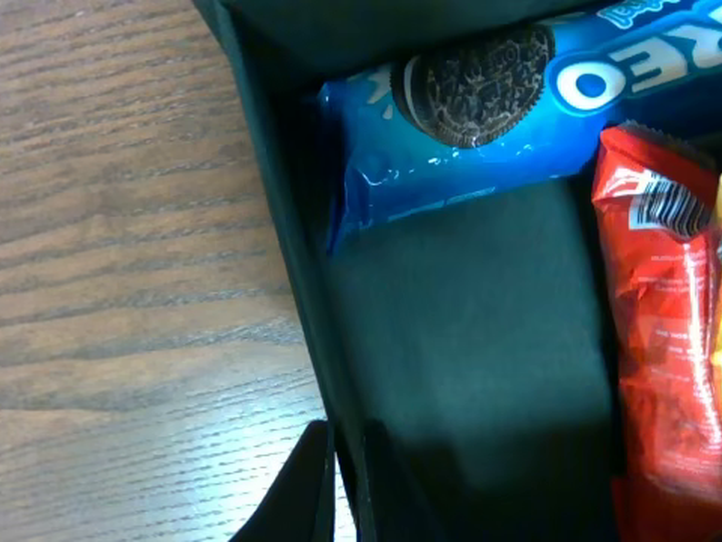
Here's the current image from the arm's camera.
Q1. what is distance of the red packet at (664, 301) to the camera
Measure in inches. Roughly is fine. Digits only.
A1. 5

Q2. How far from the camera would you say the spot at (206, 196) is in inches? Roughly is fine. Digits only.
A2. 7

Q3. In this picture, how far from the camera is the spot at (527, 268) in inches? Roughly is fine. Digits only.
A3. 7

Q4. what depth is the spot at (566, 202) at
Measure in inches. Roughly is fine. Digits only.
A4. 7

Q5. What's the spatial distance between the spot at (95, 76) and the red packet at (664, 301) in inches? Roughly is fine. Digits only.
A5. 8

Q6. what depth is the spot at (9, 450) at
Measure in inches. Roughly is fine. Digits only.
A6. 7

Q7. How far does the camera sit from the spot at (555, 464) in inches? Roughly is fine. Digits only.
A7. 7

